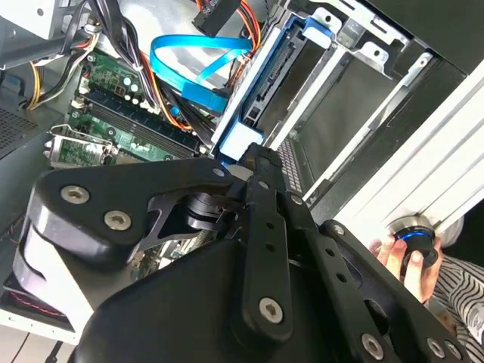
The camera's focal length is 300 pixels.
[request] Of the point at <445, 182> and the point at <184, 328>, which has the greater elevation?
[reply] the point at <184, 328>
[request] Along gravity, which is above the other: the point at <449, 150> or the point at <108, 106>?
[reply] the point at <108, 106>
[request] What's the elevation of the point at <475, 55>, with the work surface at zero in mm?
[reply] 172 mm
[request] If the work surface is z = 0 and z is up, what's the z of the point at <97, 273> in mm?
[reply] 299 mm
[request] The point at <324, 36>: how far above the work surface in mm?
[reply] 160 mm
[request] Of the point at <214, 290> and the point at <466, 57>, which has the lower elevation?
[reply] the point at <466, 57>
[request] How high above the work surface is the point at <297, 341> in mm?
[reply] 306 mm
